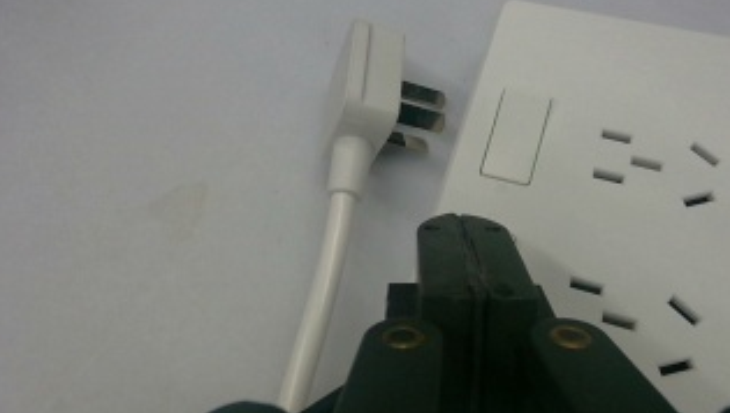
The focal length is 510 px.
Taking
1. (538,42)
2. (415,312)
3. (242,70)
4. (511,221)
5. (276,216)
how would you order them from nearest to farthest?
(415,312), (511,221), (538,42), (276,216), (242,70)

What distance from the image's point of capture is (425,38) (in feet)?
0.623

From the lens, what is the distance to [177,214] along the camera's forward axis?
7.03 inches

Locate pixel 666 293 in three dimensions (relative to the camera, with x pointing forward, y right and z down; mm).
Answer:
(115, 73, 21)

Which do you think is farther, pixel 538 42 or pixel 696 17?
pixel 696 17

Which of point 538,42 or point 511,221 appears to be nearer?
point 511,221

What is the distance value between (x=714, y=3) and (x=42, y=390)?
0.853 ft

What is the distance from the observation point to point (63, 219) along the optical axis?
18.6 centimetres

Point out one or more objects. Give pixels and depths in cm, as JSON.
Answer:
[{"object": "flat white plastic power strip", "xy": [666, 147], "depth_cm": 12.9}]

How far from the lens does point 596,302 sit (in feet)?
0.384

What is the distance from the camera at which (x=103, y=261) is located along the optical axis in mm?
177

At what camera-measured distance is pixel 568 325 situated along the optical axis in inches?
2.74

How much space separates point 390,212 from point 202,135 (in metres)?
0.077

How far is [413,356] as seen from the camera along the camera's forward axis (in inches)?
2.61

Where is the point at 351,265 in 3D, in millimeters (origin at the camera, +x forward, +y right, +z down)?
(159, -4, 19)

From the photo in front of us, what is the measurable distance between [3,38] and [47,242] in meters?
0.105

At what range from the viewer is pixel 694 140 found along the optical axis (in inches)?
5.06

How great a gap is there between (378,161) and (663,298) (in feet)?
0.314
